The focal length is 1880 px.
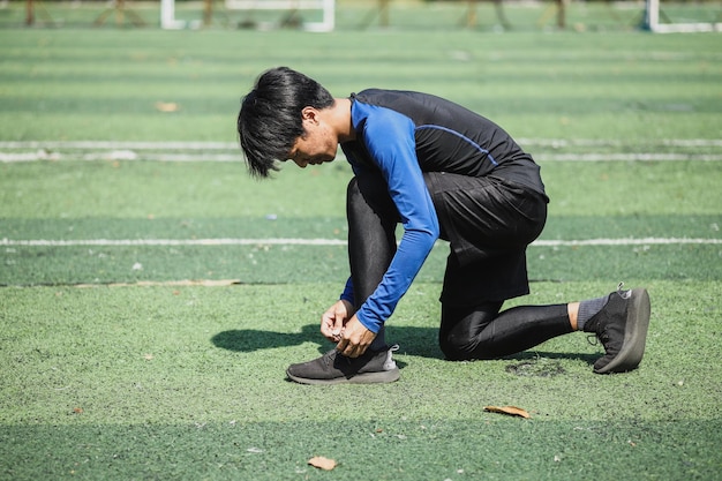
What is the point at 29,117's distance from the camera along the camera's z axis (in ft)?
68.3

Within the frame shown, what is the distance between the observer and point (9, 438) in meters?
6.61

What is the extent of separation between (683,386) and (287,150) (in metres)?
1.85

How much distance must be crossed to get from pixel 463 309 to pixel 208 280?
2.89 m

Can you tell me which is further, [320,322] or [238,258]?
[238,258]

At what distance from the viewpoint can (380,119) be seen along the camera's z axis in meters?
6.90

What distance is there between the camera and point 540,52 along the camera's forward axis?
34.1 metres

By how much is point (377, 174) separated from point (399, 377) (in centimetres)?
88

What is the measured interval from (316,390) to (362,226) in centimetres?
69

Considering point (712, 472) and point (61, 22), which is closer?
point (712, 472)

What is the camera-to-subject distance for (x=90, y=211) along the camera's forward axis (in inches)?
532

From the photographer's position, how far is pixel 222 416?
695 cm

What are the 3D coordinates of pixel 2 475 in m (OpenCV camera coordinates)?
(-1.16, 0.76, 6.09)

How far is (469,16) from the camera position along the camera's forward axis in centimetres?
4526

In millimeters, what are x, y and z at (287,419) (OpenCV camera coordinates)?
(-270, 658, 6923)

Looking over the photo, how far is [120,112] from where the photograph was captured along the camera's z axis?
71.3 feet

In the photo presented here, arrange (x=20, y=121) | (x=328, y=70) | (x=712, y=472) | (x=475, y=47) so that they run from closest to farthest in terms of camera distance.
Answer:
(x=712, y=472)
(x=20, y=121)
(x=328, y=70)
(x=475, y=47)

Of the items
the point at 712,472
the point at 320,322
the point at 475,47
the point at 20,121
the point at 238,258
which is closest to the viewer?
the point at 712,472

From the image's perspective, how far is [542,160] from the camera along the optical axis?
54.8 ft

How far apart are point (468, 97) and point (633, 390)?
1646 centimetres

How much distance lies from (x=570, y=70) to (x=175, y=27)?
1622cm

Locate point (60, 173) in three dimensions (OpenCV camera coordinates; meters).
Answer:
(-2.52, -0.56, 15.75)

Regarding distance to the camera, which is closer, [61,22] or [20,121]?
[20,121]
